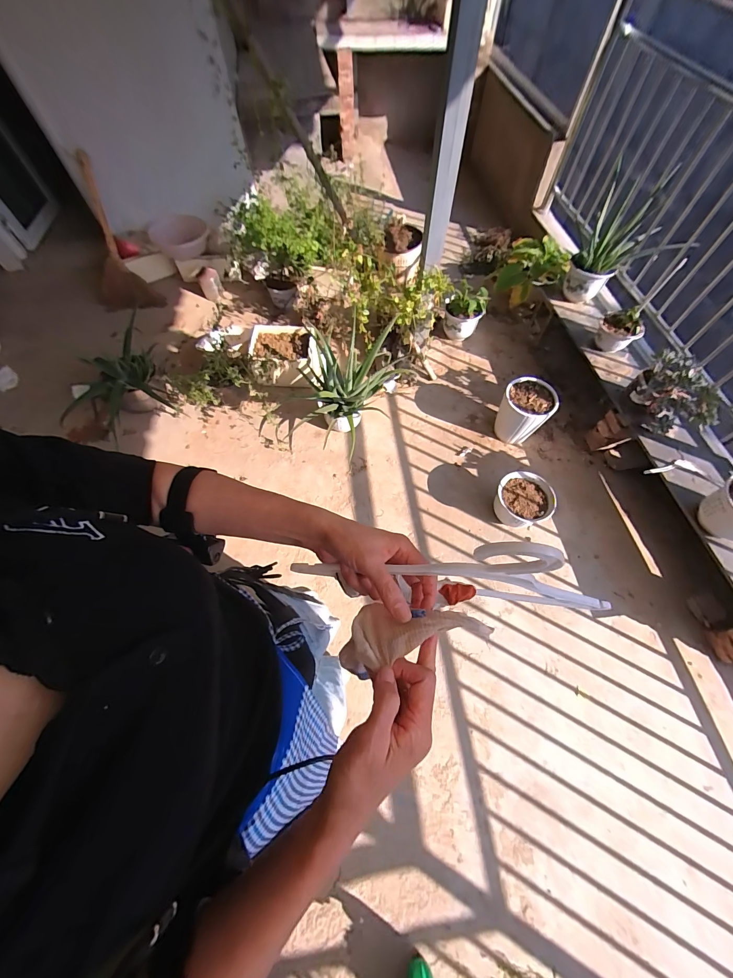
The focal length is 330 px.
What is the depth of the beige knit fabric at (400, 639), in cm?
31.9
